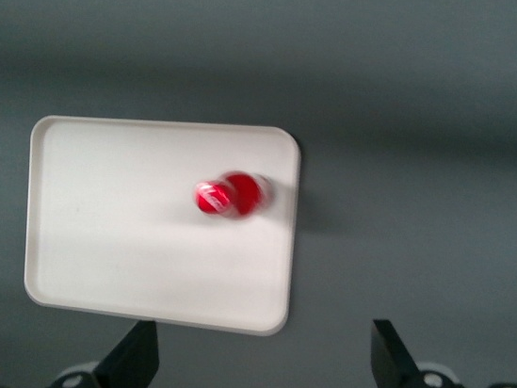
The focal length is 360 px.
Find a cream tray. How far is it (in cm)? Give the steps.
Position in the image: (119, 220)
Edges: (27, 212), (294, 233)
Apparent size = √((294 - 27)² + (233 - 212)²) = 268 px
Real size ≈ 38.8 cm
Distance from the camera = focal length × real size / apparent size = 360 × 38.8 / 268 = 52.1 cm
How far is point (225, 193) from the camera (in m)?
0.303
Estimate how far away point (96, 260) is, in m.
0.510
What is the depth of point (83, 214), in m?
0.511
